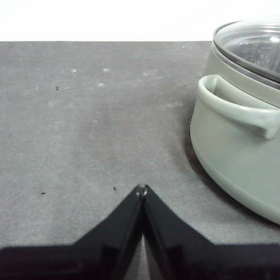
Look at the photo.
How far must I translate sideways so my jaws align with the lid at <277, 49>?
Right: 6.6 inches
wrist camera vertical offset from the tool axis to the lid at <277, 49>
Up: 2.4 inches
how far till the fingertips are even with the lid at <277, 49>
9.2 inches
